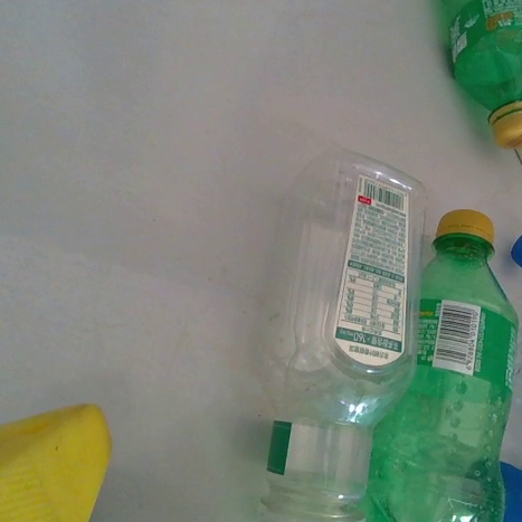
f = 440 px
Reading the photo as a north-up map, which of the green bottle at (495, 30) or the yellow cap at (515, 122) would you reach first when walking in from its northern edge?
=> The green bottle
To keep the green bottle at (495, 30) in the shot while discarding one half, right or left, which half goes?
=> Left
